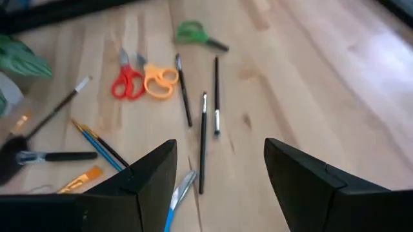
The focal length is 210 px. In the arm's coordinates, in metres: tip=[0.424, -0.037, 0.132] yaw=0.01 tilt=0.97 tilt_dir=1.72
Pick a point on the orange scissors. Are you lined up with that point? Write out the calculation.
Orange scissors: at (159, 82)
Spot straight below the gripper: (242, 207)
Gap right in the image ≈ -0.110 m
Gap up in the image ≈ 0.186 m
Image right, in the arm's axes = (cos(yaw), sin(yaw)) = (cos(0.01), sin(0.01)) = (1.000, 0.010)
Image up, in the arm's axes = (-sin(yaw), cos(yaw)) = (-0.010, 1.000)
Move = gap right × image right + gap up × image up = -0.110 × (1.000, 0.010) + 0.186 × (-0.010, 1.000) = (-0.112, 0.185) m
Target = tip + move = (0.424, -0.037) + (-0.112, 0.185) = (0.312, 0.148) m
Distance to move = √((-0.112)² + 0.185²) = 0.216 m
Lined up (within 0.02 m)? 0.216 ≥ 0.02, so no
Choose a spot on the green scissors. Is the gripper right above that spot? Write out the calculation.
Green scissors: at (195, 33)
Spot straight below the gripper: (242, 207)
Gap right in the image ≈ -0.055 m
Gap up in the image ≈ 0.292 m
Image right, in the arm's axes = (cos(yaw), sin(yaw)) = (cos(0.01), sin(0.01)) = (1.000, 0.010)
Image up, in the arm's axes = (-sin(yaw), cos(yaw)) = (-0.010, 1.000)
Move = gap right × image right + gap up × image up = -0.055 × (1.000, 0.010) + 0.292 × (-0.010, 1.000) = (-0.058, 0.291) m
Target = tip + move = (0.424, -0.037) + (-0.058, 0.291) = (0.366, 0.254) m
Distance to move = √((-0.058)² + 0.291²) = 0.297 m
Lined up (within 0.02 m)? 0.297 ≥ 0.02, so no
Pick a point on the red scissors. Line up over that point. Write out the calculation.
Red scissors: at (127, 80)
Spot straight below the gripper: (242, 207)
Gap right in the image ≈ -0.165 m
Gap up in the image ≈ 0.196 m
Image right, in the arm's axes = (cos(yaw), sin(yaw)) = (cos(0.01), sin(0.01)) = (1.000, 0.010)
Image up, in the arm's axes = (-sin(yaw), cos(yaw)) = (-0.010, 1.000)
Move = gap right × image right + gap up × image up = -0.165 × (1.000, 0.010) + 0.196 × (-0.010, 1.000) = (-0.167, 0.194) m
Target = tip + move = (0.424, -0.037) + (-0.167, 0.194) = (0.257, 0.157) m
Distance to move = √((-0.167)² + 0.194²) = 0.256 m
Already lined up (within 0.02 m)? 0.256 ≥ 0.02, so no
